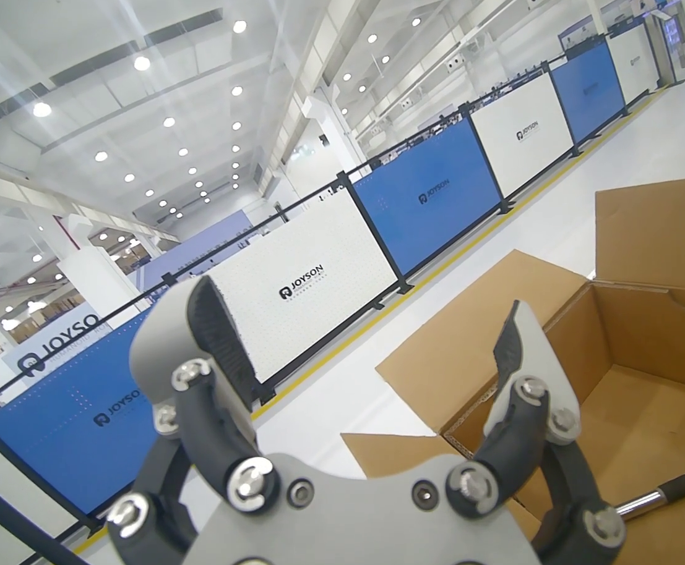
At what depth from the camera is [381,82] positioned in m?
11.361

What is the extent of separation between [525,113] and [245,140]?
38.276 ft

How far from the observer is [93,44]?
20.856 feet

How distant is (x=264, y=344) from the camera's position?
2362mm

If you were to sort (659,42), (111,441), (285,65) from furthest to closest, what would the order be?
(285,65) > (659,42) > (111,441)

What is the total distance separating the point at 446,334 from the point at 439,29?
1336.5 centimetres

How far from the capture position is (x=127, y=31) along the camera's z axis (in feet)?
21.408

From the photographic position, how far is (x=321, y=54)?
936.5 cm

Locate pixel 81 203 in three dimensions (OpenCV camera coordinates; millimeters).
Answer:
(-9173, -2794, 10530)

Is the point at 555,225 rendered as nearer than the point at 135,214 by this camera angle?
Yes

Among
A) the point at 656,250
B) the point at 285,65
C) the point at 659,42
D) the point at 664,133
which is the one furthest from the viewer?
the point at 285,65

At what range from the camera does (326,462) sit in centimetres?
145.0

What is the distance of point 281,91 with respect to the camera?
10.940 m

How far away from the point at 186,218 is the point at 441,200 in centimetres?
1168.0

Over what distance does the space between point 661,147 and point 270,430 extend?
3.951 m

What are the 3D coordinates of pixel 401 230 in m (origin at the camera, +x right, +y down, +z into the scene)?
(0.539, -0.467, 2.653)

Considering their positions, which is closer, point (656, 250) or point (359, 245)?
point (656, 250)

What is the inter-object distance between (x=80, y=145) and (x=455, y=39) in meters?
12.462

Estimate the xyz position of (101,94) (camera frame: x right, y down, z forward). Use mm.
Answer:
(-6296, -4888, 7680)

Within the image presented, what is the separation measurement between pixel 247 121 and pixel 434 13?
7.711m

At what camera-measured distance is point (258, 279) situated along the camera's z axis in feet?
7.574

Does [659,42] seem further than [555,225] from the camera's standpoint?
Yes

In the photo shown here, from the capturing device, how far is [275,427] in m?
1.944
